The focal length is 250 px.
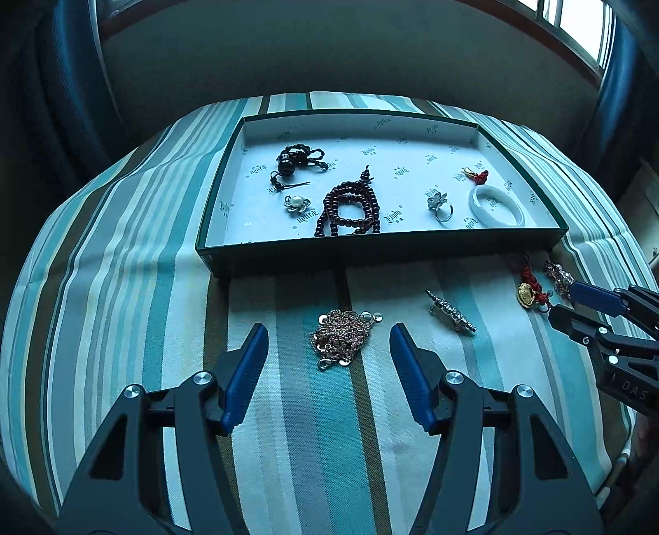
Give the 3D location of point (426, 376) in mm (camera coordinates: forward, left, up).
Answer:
(78, -34, -39)

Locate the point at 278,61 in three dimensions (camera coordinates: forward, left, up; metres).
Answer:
(0.531, 0.144, 0.578)

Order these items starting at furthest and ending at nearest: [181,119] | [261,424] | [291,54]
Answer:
[291,54] > [181,119] > [261,424]

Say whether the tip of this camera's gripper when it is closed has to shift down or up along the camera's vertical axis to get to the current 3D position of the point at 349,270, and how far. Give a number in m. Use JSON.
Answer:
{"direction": "up", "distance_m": 0.032}

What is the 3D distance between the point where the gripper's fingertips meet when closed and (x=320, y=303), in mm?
35

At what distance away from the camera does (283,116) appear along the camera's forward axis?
0.265m

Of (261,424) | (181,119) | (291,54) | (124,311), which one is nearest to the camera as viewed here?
(261,424)

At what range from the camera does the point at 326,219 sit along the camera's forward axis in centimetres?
20.2

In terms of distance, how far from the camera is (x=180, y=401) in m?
0.061

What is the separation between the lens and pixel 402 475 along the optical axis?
0.101 m

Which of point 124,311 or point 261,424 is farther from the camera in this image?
point 124,311

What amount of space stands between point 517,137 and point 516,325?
20.88 inches

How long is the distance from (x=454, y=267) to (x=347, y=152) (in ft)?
0.567

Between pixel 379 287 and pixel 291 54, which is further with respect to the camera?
pixel 291 54

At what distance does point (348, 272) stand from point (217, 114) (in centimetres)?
44.2

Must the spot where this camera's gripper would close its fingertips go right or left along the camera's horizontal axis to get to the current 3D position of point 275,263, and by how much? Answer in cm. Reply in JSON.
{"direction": "left", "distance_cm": 3.5}

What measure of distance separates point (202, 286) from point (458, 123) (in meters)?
0.370

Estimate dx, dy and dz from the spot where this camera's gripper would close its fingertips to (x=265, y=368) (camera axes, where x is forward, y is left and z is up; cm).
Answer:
(0.8, 3.7, -2.6)

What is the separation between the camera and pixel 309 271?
176mm

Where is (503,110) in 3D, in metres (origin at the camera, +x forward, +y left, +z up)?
(0.651, -0.663, 0.595)

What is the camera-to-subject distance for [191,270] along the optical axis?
0.175 meters

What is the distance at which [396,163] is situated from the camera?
258 millimetres

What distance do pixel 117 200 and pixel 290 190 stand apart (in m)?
0.235

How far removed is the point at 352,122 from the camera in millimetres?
281

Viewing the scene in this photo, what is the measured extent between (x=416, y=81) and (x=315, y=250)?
0.778m

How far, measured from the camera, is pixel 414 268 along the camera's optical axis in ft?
0.589
